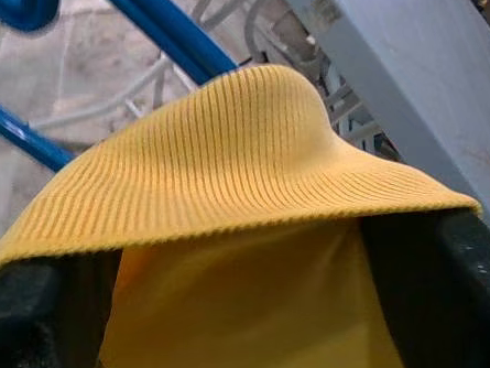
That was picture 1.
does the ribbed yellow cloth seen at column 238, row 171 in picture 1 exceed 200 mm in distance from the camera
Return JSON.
{"answer": false}

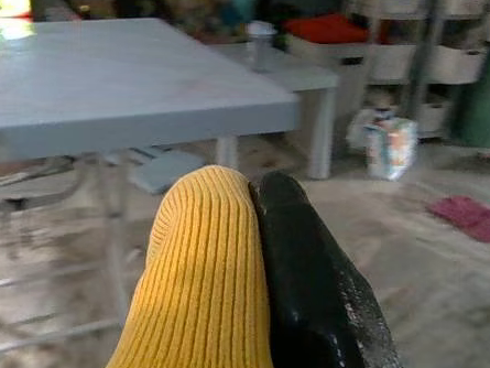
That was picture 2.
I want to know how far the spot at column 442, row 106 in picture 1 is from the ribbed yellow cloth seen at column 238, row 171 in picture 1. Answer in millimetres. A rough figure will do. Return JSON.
{"answer_mm": 512}

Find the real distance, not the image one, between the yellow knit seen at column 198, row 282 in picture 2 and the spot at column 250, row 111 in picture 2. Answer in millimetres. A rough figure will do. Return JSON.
{"answer_mm": 512}

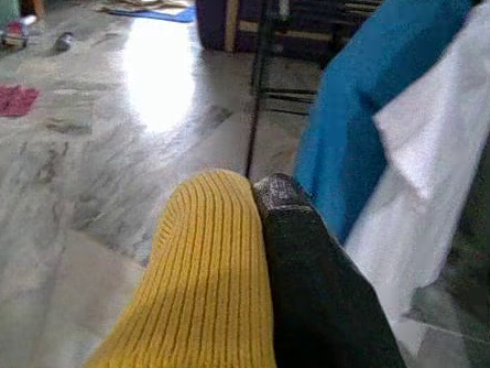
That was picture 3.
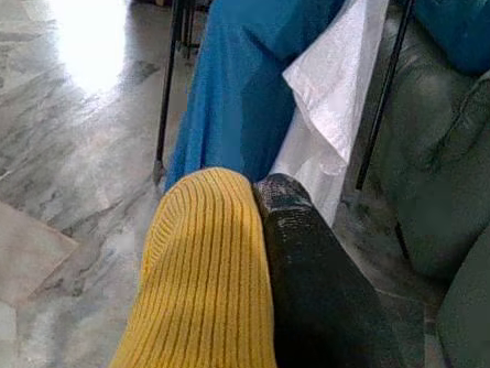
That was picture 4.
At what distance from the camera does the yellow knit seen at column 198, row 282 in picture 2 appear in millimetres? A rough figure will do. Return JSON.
{"answer_mm": 63}

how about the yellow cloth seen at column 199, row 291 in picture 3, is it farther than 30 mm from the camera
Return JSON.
{"answer": true}

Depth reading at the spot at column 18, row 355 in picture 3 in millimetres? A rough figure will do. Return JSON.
{"answer_mm": 855}

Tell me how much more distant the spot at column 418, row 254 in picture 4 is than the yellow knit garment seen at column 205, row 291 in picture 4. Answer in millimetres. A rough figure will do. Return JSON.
{"answer_mm": 1006}

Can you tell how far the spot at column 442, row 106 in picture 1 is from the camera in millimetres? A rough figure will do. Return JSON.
{"answer_mm": 534}

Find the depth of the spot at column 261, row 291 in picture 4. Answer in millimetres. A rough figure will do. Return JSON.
{"answer_mm": 66}

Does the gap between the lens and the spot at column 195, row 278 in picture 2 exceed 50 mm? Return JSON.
{"answer": true}

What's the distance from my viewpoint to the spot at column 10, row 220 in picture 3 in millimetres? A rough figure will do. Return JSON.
{"answer_mm": 1126}

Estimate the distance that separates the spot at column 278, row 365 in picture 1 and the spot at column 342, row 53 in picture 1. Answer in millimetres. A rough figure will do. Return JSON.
{"answer_mm": 407}

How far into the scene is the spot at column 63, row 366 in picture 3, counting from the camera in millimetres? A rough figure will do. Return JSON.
{"answer_mm": 852}

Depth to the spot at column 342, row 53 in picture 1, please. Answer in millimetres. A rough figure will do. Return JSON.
{"answer_mm": 461}

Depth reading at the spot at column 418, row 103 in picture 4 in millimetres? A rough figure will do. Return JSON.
{"answer_mm": 1050}

